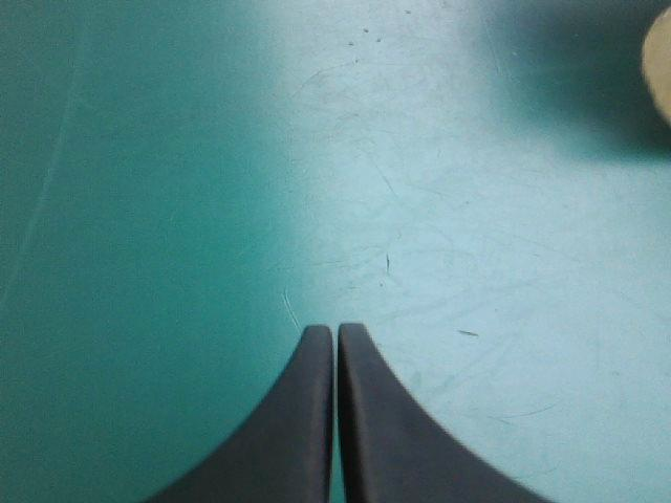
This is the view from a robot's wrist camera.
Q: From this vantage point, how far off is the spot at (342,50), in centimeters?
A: around 31.3 centimeters
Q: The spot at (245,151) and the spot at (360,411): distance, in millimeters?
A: around 227 millimeters
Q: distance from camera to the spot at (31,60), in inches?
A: around 12.4 inches
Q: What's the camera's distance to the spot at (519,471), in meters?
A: around 0.231 meters
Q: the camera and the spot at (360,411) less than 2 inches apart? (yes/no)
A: no
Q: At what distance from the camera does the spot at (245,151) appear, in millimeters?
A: around 291 millimeters
